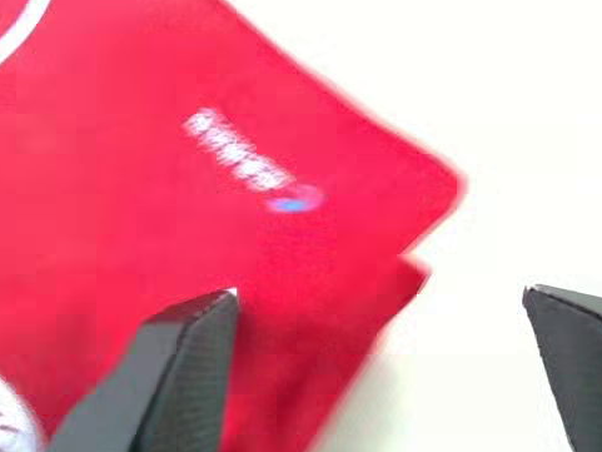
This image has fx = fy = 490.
(1) What's the camera depth reading for pixel (319, 358)?
Options: 18.8 centimeters | 33.5 centimeters | 10.6 centimeters
Solution: 10.6 centimeters
(2) For my depth test, please say which of pixel (306, 239) and pixel (117, 23) is the farther object.
Options: pixel (306, 239) | pixel (117, 23)
Solution: pixel (117, 23)
(3) distance from camera to pixel (89, 68)?
Options: 33.3 centimeters | 12.9 centimeters | 20.7 centimeters
Solution: 12.9 centimeters
(4) How far away does pixel (142, 139) sit from the point where this was shot?
Options: 24.8 centimeters | 12.1 centimeters | 5.9 centimeters | 2.9 centimeters
Solution: 12.1 centimeters
(5) Report the point-to-point distance between pixel (25, 45) and pixel (89, 68).
Solution: 1.7 centimeters
(6) distance from camera to pixel (25, 45)?
Options: 7.0 centimeters | 13.0 centimeters | 3.7 centimeters | 2.0 centimeters
Solution: 13.0 centimeters
